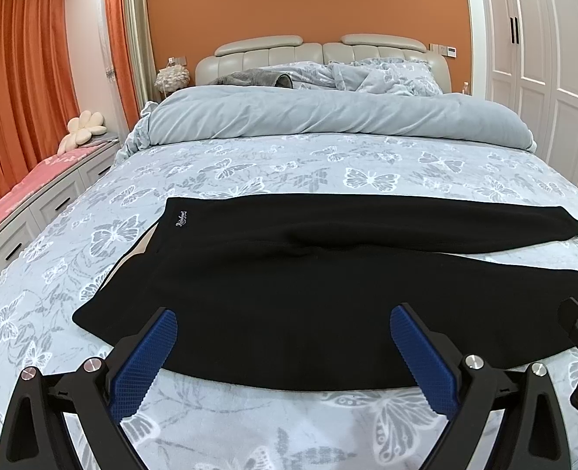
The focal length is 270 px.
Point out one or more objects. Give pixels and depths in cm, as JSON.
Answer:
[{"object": "white label", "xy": [182, 221], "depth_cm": 47.1}, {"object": "pants", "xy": [305, 286], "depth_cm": 32.1}, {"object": "bed", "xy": [266, 164], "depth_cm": 69.4}]

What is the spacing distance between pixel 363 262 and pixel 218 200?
30.3cm

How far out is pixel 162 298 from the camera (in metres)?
0.315

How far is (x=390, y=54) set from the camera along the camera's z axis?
1.449 meters

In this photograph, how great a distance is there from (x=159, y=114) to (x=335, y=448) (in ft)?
4.068

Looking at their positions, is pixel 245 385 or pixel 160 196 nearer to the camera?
pixel 245 385

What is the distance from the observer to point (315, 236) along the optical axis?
1.230 ft

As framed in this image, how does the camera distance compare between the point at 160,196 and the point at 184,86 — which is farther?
the point at 184,86

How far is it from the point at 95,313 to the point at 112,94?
2.058 metres

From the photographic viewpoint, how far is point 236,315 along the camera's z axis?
293 mm

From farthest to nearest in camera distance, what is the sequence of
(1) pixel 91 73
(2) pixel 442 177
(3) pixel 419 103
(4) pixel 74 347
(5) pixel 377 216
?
(1) pixel 91 73 → (3) pixel 419 103 → (2) pixel 442 177 → (5) pixel 377 216 → (4) pixel 74 347

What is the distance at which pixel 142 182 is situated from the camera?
0.701m

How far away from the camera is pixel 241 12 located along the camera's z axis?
5.078 ft

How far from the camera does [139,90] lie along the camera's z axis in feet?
5.345

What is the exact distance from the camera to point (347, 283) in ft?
1.044

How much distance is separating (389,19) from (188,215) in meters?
2.140

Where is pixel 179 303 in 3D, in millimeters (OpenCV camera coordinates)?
(-137, 86, 309)

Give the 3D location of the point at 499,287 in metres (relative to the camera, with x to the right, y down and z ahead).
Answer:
(0.289, 0.074, 0.279)
